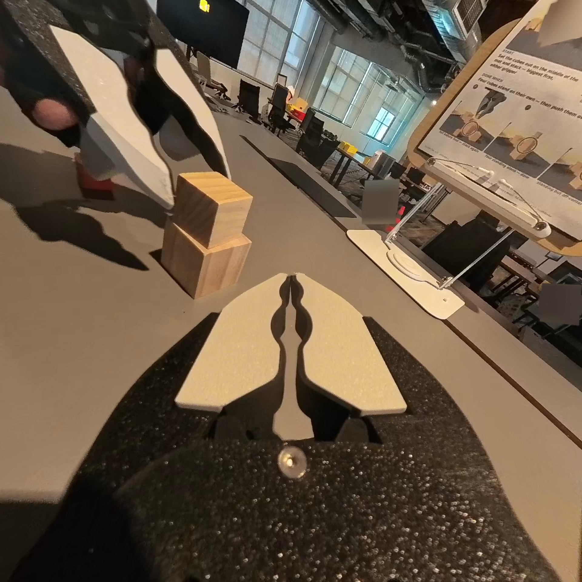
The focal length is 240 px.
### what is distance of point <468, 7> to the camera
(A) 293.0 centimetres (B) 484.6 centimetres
(A) 293.0 centimetres

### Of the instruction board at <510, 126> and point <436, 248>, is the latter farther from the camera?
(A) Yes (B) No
(A) Yes

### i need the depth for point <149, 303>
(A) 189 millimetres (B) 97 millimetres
(A) 189 millimetres

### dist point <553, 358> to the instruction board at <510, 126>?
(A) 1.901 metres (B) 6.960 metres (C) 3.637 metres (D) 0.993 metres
(A) 1.901 metres

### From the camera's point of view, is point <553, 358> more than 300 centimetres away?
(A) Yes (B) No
(B) No

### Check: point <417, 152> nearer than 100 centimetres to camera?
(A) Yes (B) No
(A) Yes

